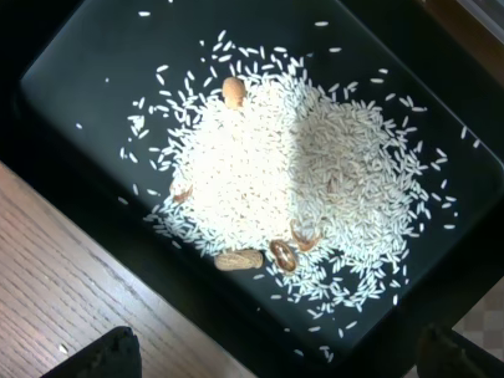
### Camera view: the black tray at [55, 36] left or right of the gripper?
Compared with the jaws, the black tray at [55, 36] is off to the left.

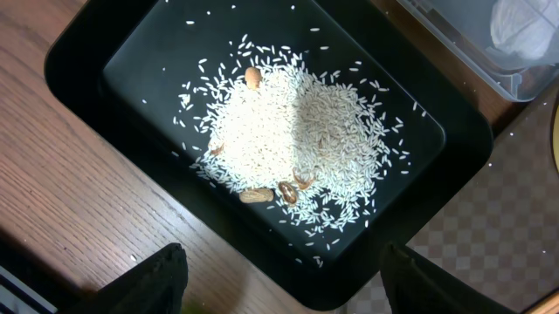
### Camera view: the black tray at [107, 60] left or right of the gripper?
Compared with the jaws, the black tray at [107, 60] is off to the left.

